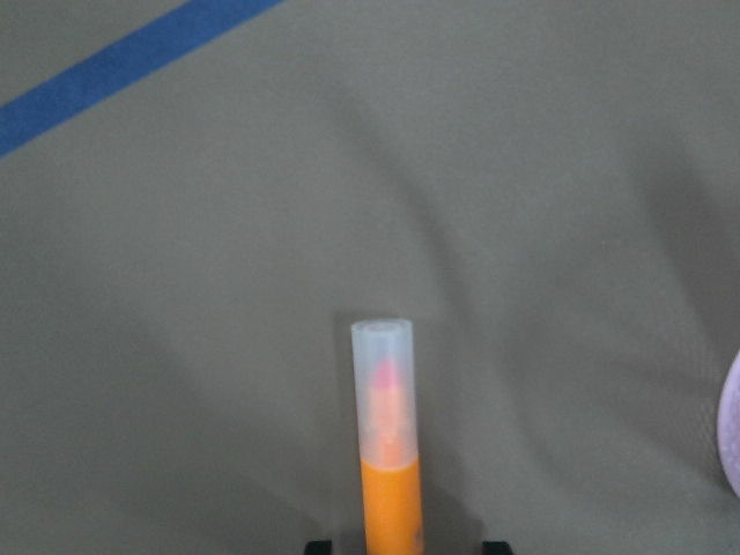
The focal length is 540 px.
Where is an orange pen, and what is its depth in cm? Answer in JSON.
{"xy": [382, 341], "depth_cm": 13.5}
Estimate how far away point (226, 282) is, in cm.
14.0
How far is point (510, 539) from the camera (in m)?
0.156
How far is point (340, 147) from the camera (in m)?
0.136
